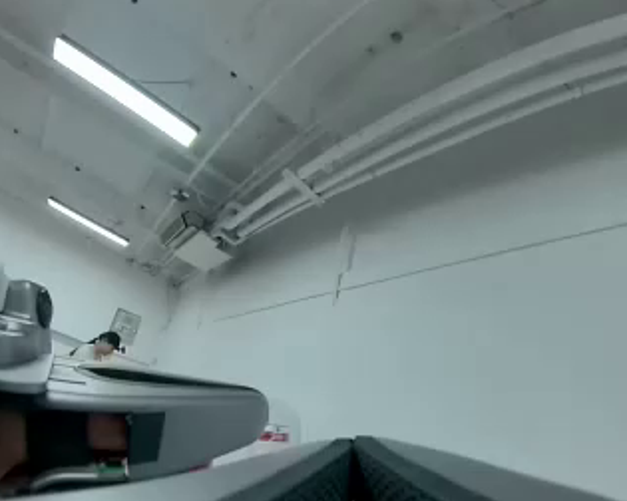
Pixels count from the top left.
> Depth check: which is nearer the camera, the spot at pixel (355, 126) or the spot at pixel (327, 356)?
the spot at pixel (327, 356)
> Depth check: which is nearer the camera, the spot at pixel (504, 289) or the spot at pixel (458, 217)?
the spot at pixel (504, 289)
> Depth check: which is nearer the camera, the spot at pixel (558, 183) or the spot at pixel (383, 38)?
the spot at pixel (558, 183)
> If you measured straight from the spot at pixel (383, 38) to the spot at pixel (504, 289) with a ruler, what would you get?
about 209 centimetres
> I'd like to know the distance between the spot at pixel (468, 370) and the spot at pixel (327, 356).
about 95 centimetres
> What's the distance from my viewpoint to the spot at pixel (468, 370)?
about 116 centimetres
